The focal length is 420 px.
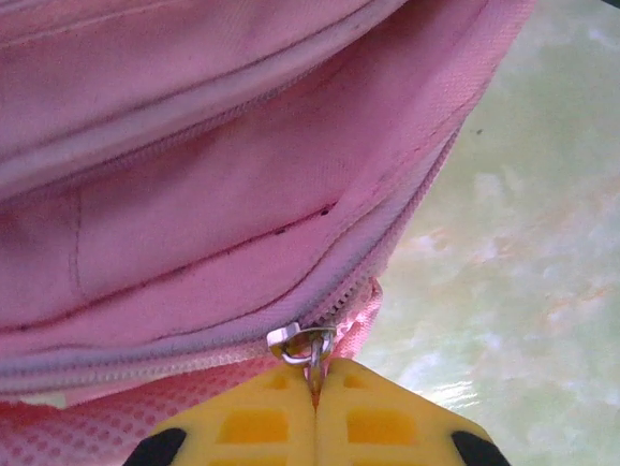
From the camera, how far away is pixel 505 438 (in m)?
0.186

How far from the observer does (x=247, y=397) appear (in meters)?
0.074

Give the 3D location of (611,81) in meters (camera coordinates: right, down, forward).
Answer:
(0.138, -0.069, 0.189)

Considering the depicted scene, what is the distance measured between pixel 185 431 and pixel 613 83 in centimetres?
22.4

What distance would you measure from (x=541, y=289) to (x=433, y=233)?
0.058 meters

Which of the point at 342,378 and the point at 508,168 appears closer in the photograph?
the point at 342,378

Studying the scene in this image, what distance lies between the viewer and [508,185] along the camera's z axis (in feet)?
0.597

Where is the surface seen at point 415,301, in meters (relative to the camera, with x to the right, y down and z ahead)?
(0.044, 0.028, 0.177)

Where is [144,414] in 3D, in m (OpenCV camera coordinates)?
(-0.042, 0.046, 0.107)

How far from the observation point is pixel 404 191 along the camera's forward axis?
0.339ft

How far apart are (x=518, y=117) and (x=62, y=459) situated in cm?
20.1

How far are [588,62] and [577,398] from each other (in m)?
0.152

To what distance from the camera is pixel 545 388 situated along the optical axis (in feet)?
0.618

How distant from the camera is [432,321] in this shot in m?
0.178

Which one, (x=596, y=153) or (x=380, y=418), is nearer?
(x=380, y=418)

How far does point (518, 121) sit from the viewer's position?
182 millimetres

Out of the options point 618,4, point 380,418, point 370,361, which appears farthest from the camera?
point 370,361

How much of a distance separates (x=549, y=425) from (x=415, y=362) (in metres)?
0.072

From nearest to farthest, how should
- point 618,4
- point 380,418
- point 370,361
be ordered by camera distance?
point 380,418
point 618,4
point 370,361

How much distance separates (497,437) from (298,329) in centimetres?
14.5

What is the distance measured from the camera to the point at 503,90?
0.180m

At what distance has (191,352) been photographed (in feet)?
0.316

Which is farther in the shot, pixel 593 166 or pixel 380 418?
pixel 593 166
